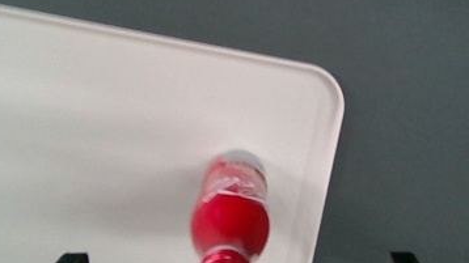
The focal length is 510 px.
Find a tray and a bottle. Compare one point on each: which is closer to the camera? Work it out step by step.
Tray: at (30, 136), depth ≈ 40.1 cm
Bottle: at (231, 224), depth ≈ 29.6 cm
Compare the depths: 29.6 < 40.1
Closer to the camera: bottle
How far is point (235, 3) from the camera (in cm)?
39.8
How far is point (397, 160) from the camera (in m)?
0.42
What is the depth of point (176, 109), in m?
0.41
